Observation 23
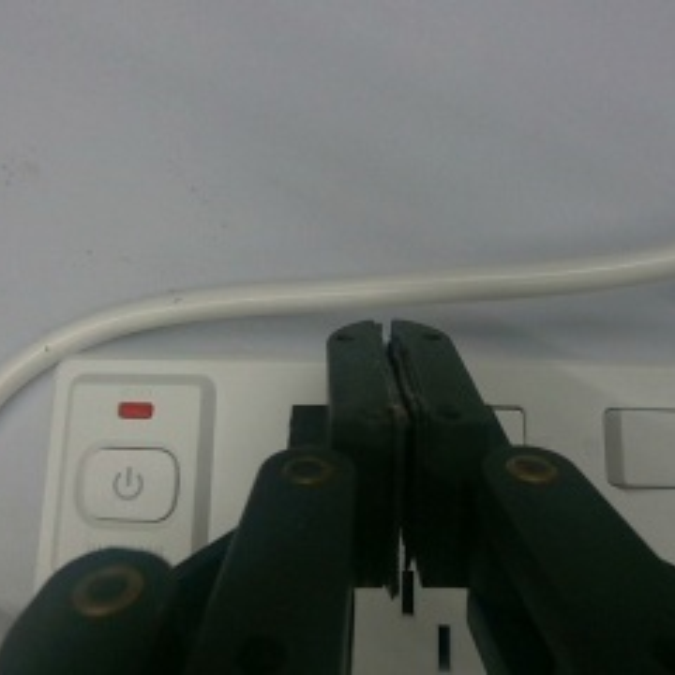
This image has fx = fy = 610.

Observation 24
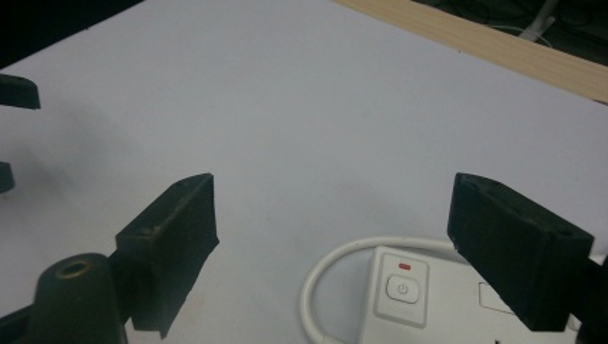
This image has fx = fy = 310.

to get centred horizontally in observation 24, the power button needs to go left.
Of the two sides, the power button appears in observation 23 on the left.
